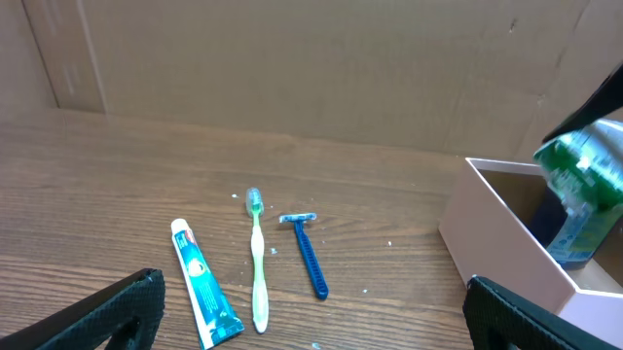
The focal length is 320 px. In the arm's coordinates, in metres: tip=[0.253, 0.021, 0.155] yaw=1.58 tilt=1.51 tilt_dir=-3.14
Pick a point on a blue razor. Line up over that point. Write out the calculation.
Blue razor: at (295, 218)
Where the gripper would land: below the picture
Error right in the picture ≈ -0.002 m
Error up in the picture ≈ 0.232 m
Picture right, in the arm's axes = (cos(yaw), sin(yaw)) = (cos(1.58), sin(1.58)) = (-0.009, 1.000)
Picture up, in the arm's axes = (-sin(yaw), cos(yaw)) = (-1.000, -0.009)
Move = error right × picture right + error up × picture up = -0.002 × (-0.009, 1.000) + 0.232 × (-1.000, -0.009) = (-0.232, -0.004) m
New position = tip + move = (0.253, 0.021) + (-0.232, -0.004) = (0.021, 0.017) m
Length of the move = √((-0.232)² + (-0.004)²) = 0.232 m
Lined up before the move (within 0.02 m)? 0.232 ≥ 0.02, so no
